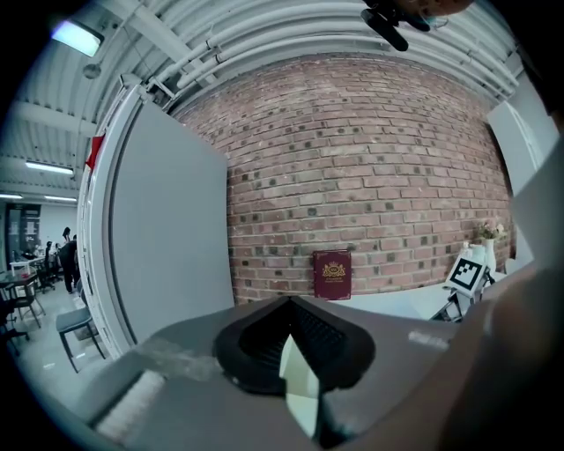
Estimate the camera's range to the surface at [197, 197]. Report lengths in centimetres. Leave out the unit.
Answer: 46.8
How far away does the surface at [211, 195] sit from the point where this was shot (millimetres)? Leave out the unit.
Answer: 546
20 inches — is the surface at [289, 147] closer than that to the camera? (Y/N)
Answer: N.
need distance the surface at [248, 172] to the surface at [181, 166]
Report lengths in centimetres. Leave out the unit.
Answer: 36.6
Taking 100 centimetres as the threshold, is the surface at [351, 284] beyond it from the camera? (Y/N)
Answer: N.
